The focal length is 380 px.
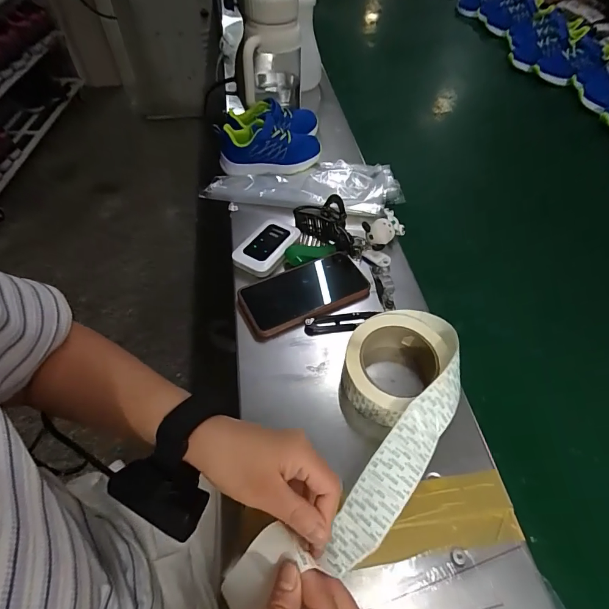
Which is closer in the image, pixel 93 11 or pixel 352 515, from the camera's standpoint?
pixel 352 515

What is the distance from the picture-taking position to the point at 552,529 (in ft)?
1.175

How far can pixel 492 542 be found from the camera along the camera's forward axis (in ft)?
1.090

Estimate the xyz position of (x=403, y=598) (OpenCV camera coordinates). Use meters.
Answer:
(0.080, 0.236, 0.309)

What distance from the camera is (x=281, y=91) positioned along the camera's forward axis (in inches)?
30.01

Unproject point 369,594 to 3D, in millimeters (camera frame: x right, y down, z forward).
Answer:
(53, 235, 310)

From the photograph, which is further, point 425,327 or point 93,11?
point 93,11

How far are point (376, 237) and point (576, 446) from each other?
33.3 cm

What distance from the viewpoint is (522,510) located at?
366 millimetres

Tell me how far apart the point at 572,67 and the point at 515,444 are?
3.316 feet

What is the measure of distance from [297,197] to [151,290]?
1.010 m

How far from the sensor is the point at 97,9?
198.3 cm

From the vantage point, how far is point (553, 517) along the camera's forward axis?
362 mm

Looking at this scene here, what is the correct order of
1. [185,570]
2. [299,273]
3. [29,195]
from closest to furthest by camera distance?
[185,570] → [299,273] → [29,195]

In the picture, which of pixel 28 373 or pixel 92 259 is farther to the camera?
pixel 92 259

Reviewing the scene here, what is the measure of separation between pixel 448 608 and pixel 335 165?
604 mm

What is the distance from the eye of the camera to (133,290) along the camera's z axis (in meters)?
1.421

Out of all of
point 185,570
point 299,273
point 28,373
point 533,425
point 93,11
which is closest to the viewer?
point 28,373

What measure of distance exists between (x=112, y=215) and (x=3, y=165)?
46.4cm

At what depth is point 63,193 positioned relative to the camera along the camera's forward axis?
179.2cm

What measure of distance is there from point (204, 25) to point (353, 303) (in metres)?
2.042

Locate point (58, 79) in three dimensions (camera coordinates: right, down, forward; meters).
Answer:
(-1.330, -1.218, 2.073)

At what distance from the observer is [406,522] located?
342 mm
